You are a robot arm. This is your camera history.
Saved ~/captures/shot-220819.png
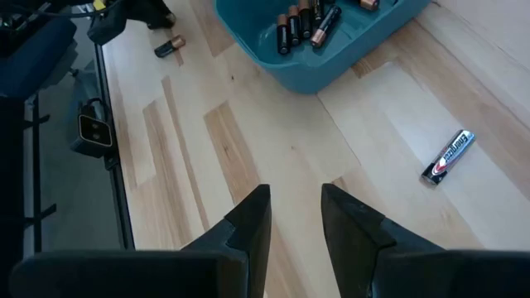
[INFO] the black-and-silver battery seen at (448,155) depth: 212 mm
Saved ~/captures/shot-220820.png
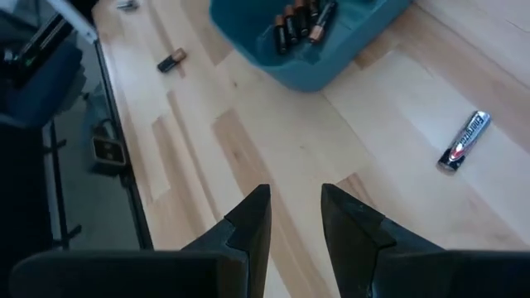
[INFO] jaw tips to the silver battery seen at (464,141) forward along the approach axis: 97 mm
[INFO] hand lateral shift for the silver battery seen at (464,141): right by 138 mm
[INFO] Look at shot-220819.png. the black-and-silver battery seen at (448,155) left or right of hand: right
